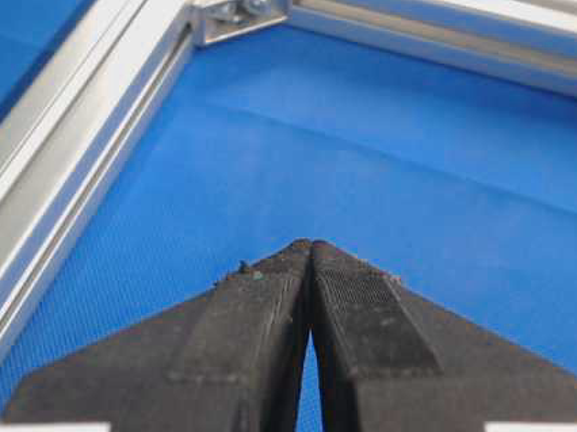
Prompt: How far off is point <6, 305> from whoever took this picture? Give it in mm. No need to be exact. Return JSON.
Response: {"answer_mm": 246}

Prompt: Not the pixel distance, the real one: how far is point <226, 174> from point <432, 50>? Give it in mm. No need to be exact. Return JSON.
Response: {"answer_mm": 97}

Prompt: Is it point <432, 50> or point <453, 245> that's closer to the camera? Return JSON.
Response: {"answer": "point <453, 245>"}

Prompt: If I'm looking through this camera, how far away is point <473, 259>? Give it in mm. No need to be exact. Return JSON.
Response: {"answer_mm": 275}

Prompt: Estimate the camera's range to point <134, 171>. Give it in mm. No need to be exact. Return JSON.
Response: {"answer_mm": 293}

Prompt: How far off is point <473, 259> from point <134, 171>? Give it in mm. No need to be exact. Return JSON.
Response: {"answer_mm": 116}

